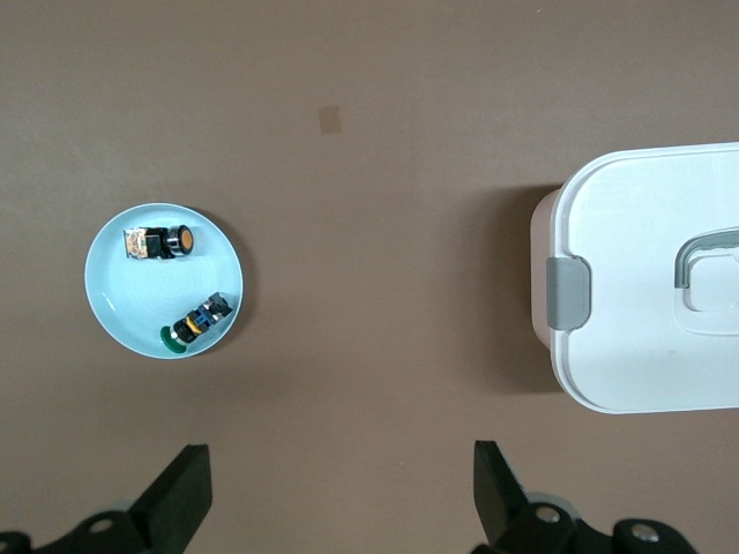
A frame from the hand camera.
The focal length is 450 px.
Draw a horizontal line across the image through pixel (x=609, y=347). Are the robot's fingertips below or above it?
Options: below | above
below
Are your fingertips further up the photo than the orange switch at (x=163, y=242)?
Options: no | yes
no
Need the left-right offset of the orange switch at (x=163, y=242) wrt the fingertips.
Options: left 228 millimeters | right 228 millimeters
left 228 millimeters
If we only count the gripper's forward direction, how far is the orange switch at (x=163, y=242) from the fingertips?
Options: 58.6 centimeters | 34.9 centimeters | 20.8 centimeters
34.9 centimeters
